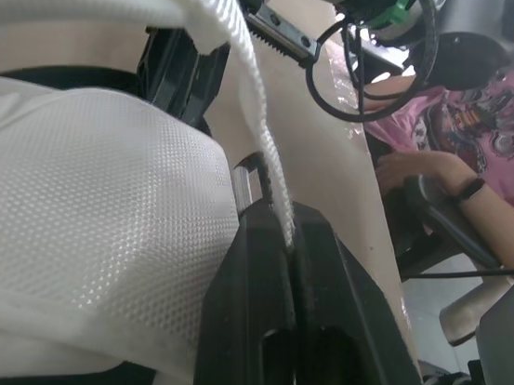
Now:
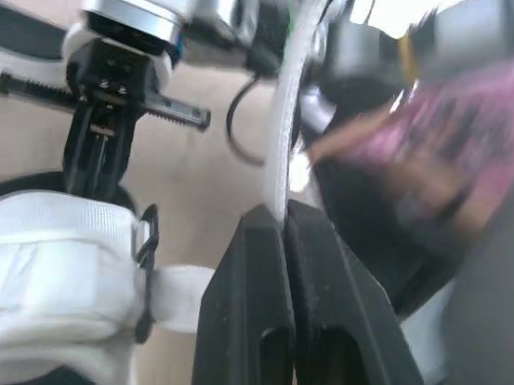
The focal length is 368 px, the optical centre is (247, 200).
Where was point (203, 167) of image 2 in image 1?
[267, 105]
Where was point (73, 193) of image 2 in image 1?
[159, 108]
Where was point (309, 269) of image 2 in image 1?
on the gripper
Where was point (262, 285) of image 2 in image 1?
on the gripper
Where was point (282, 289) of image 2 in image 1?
on the gripper
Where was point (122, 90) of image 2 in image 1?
out of view
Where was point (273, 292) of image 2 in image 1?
on the gripper
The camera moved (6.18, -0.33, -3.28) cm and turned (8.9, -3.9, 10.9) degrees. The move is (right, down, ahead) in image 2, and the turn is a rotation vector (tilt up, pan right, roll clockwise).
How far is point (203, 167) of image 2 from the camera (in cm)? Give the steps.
Match in image 1: (267, 105)
Lens distortion: small
Corrected for the turn = (267, 105) rotated by (-8.9, 3.9, -10.9) degrees = (279, 159)
Shift in x = 279 − 203 = 76 px
Pixels from centre = 279 − 247 = 32 px
Depth = (focal length × move right − pixels from centre × move ahead) ÷ shift = (368 × 6.18 − 32 × (-3.28)) ÷ 76 = (2274.24 − (-104.96)) ÷ 76 = 2379.2 ÷ 76 = 31.3 cm
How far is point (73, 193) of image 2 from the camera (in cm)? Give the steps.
Match in image 1: (159, 108)
Lens distortion: small
Corrected for the turn = (159, 108) rotated by (-8.9, 3.9, -10.9) degrees = (177, 183)
Shift in x = 177 − 73 = 104 px
Pixels from centre = 177 − 247 = -70 px
Depth = (focal length × move right − pixels from centre × move ahead) ÷ shift = (368 × 6.18 − (-70) × (-3.28)) ÷ 104 = (2274.24 − 229.6) ÷ 104 = 2044.64 ÷ 104 = 19.7 cm
